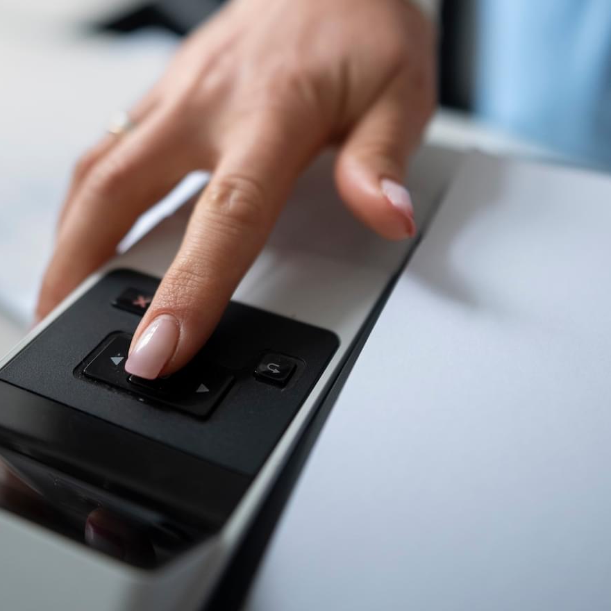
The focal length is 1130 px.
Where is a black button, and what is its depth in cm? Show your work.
Position in the image: (162, 391)
Endpoints: (89, 362), (222, 396)
Size in the image = sqrt((222 - 89)**2 + (396 - 362)**2) = 137 px
True size ~ 3.0 cm
Distance from the camera = focal length * true size / size in the image = 1130 * 3.0 / 137 = 24.7 cm
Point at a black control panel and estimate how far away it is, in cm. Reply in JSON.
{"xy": [125, 423], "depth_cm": 23.6}
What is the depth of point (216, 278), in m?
0.270
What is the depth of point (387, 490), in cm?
21.8
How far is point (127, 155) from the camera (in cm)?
33.2
